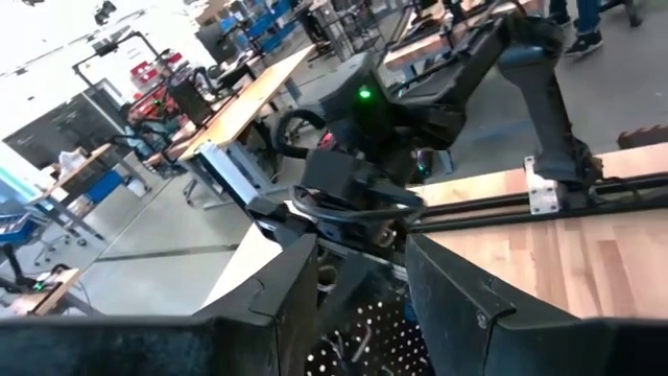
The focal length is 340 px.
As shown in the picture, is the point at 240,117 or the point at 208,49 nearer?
the point at 240,117

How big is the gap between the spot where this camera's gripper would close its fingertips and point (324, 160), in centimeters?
14.5

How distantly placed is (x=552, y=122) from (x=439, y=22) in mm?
1510

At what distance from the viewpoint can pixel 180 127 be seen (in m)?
3.675

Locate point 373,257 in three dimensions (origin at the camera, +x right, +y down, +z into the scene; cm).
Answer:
(2.8, 5.0, 25.2)

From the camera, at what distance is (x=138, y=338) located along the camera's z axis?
3.5 cm

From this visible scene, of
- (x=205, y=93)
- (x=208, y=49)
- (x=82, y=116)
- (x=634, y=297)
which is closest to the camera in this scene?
(x=634, y=297)

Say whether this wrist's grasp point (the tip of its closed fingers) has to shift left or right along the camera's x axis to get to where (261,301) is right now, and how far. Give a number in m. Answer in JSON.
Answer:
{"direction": "left", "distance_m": 0.024}

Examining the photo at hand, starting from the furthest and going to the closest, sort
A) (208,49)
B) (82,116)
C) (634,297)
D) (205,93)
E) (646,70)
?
(82,116) > (208,49) > (205,93) > (646,70) > (634,297)

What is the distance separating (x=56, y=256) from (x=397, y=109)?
6.573 metres

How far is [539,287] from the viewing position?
0.609 m

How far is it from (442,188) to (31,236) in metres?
6.402

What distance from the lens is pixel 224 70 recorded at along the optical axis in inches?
174.08

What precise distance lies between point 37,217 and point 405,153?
655.4 cm

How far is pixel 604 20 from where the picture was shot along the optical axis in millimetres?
2719

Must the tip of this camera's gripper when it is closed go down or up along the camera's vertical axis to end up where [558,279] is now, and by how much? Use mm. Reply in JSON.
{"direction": "down", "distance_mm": 140}

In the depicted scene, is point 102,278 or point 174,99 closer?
point 174,99

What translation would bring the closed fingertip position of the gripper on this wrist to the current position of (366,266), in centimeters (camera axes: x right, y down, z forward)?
(1.2, 3.7, 13.8)

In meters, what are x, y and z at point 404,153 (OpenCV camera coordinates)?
(0.063, -0.035, 0.311)

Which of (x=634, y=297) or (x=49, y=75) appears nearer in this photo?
(x=634, y=297)

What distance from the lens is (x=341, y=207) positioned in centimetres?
24.9

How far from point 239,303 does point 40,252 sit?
669.3 cm

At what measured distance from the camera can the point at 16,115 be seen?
4.455 meters

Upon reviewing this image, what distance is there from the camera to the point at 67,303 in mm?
2611

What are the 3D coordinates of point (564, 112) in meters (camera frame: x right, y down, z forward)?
(0.363, -0.125, 0.533)

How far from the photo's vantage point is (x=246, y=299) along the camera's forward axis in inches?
2.50
